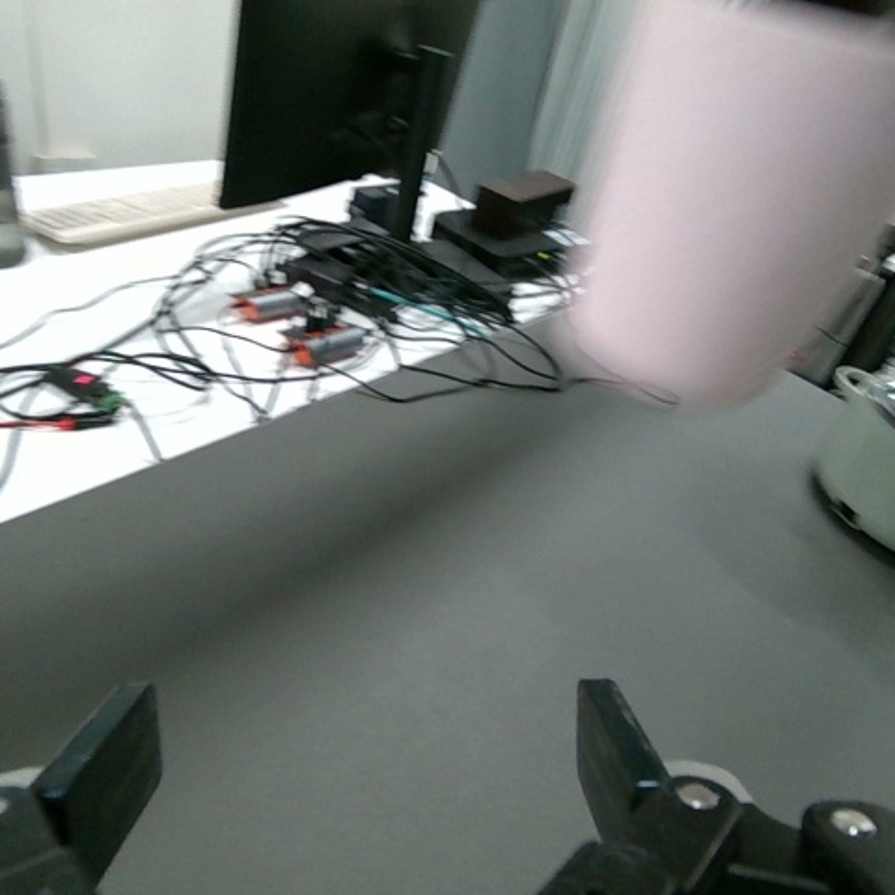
Q1. Is the pink cup @ [748, 204] within a radius of 30 centimeters around the gripper fingertips?
a) Yes
b) No
A1. a

